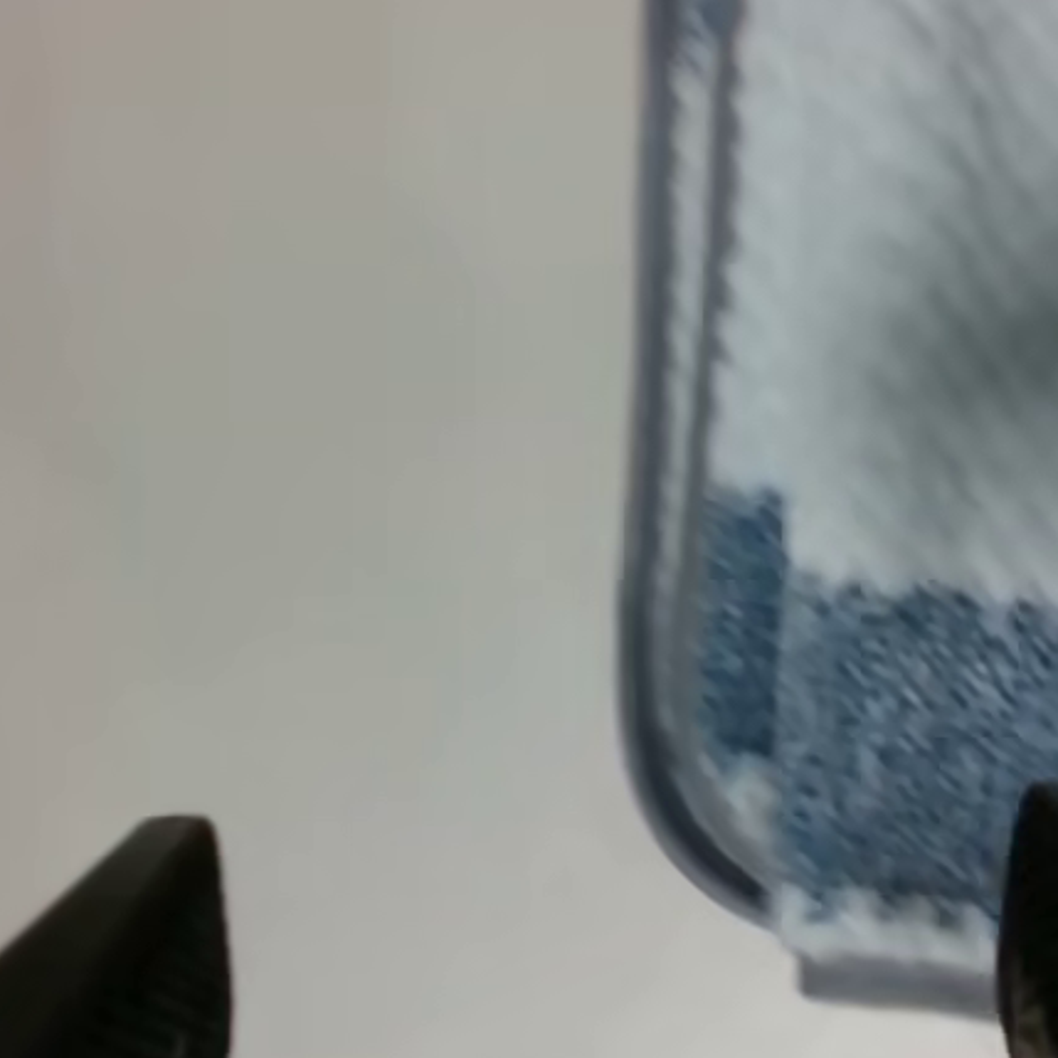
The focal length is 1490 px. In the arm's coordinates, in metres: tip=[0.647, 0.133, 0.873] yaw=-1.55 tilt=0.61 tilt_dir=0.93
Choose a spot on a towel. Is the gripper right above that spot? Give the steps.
Towel: pixel (1002, 292)
Spot straight below the gripper: (900, 744)
Offset right in the picture ≈ 0.012 m
Offset up in the picture ≈ 0.060 m
Picture right, in the arm's axes = (cos(yaw), sin(yaw)) = (cos(-1.55), sin(-1.55)) = (0.021, -1.000)
Picture up, in the arm's axes = (-sin(yaw), cos(yaw)) = (1.000, 0.021)
Move = offset right × picture right + offset up × picture up = 0.012 × (0.021, -1.000) + 0.060 × (1.000, 0.021) = (0.060, -0.011) m
New position = tip + move = (0.647, 0.133) + (0.060, -0.011) = (0.707, 0.122) m
Length of the move = √(0.060² + (-0.011)²) = 0.061 m
Lined up (within 0.02 m)? 0.061 ≥ 0.02, so no
